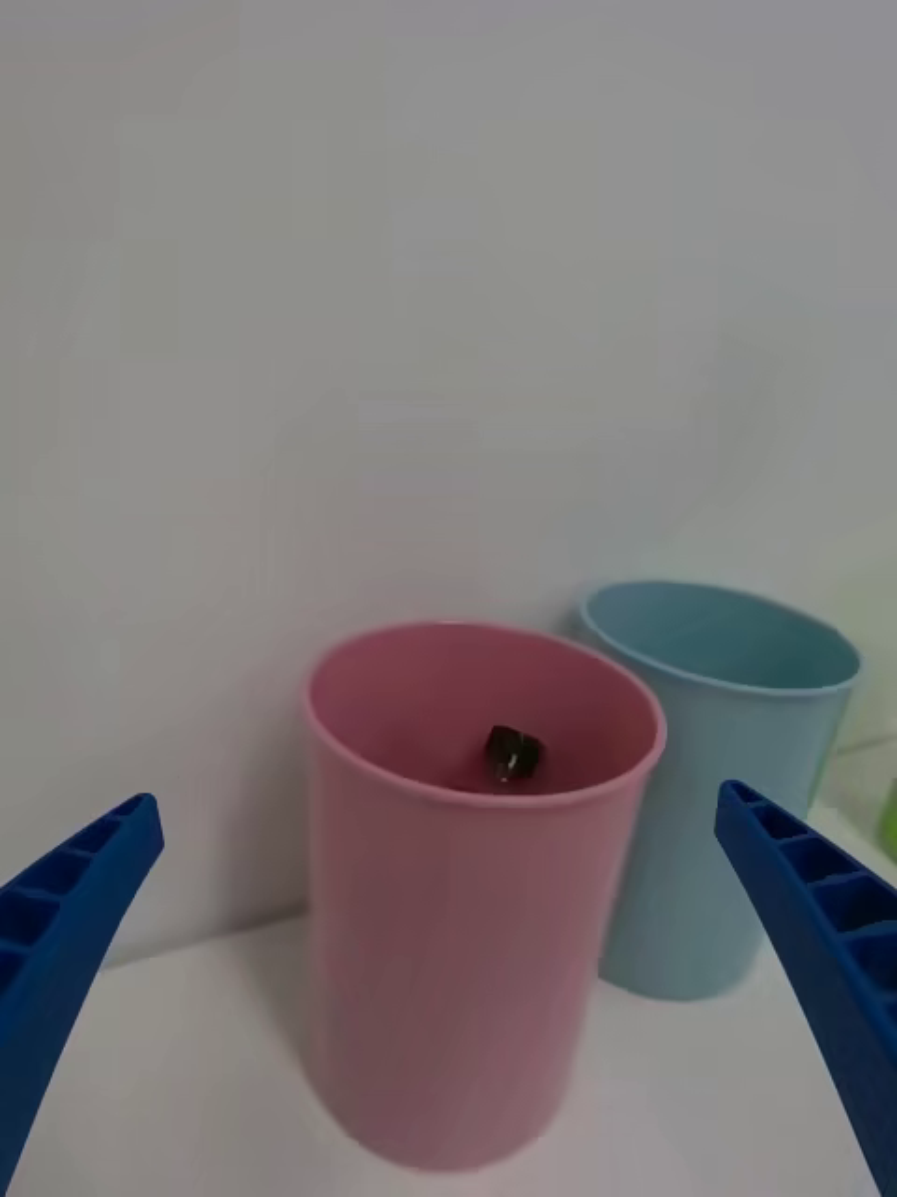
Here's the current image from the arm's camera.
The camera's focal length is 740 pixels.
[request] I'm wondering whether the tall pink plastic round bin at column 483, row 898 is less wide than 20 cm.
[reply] yes
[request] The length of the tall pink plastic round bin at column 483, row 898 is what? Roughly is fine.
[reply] Approximately 27 cm.
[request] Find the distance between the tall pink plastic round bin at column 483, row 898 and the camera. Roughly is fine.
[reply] I'd estimate 28 cm.
